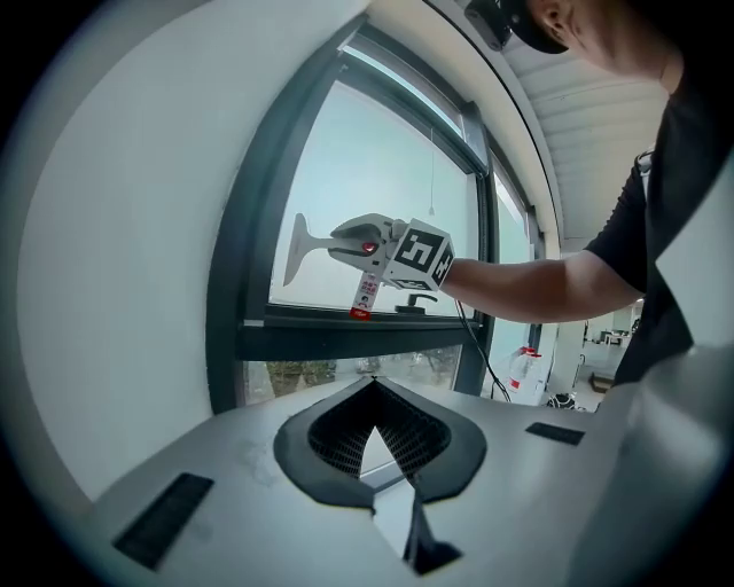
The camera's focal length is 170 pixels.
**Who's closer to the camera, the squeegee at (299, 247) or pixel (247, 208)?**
Pixel (247, 208)

